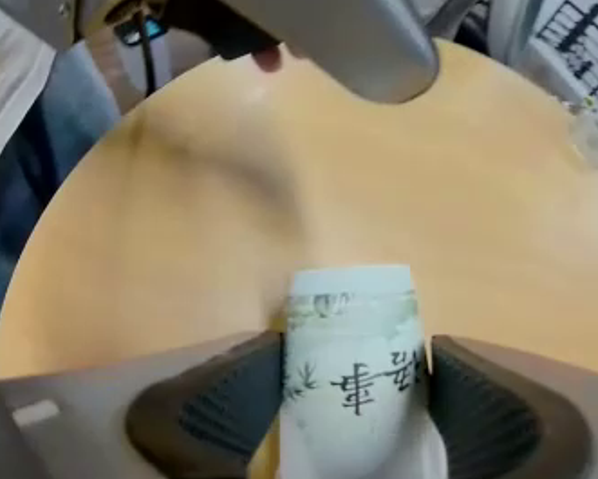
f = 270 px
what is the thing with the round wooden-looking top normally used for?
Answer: it's a table, so it's normally used for putting things on.
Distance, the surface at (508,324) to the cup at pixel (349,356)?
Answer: ~173 mm
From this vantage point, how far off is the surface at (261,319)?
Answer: ~162 mm
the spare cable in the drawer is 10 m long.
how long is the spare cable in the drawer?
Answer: the spare cable is 10 m long.
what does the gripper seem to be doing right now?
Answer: it seems to be gripping a cup over a round table.
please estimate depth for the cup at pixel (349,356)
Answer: ~91 mm
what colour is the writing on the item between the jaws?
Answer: the writing is black.
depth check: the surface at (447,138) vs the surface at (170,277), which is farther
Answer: The surface at (447,138)
